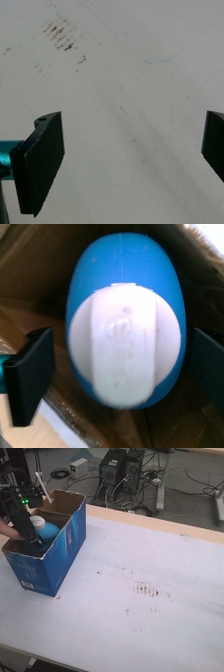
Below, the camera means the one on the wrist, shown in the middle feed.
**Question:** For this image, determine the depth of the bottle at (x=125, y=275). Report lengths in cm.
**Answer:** Roughly 9.1 cm

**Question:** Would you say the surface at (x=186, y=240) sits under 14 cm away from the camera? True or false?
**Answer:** True

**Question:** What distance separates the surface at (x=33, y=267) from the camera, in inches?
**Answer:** Roughly 5.2 in

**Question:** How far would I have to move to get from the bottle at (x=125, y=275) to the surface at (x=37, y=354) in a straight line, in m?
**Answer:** Roughly 0.051 m

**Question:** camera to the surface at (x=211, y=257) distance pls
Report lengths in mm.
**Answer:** Roughly 83 mm

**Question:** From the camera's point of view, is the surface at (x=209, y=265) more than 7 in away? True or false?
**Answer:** False

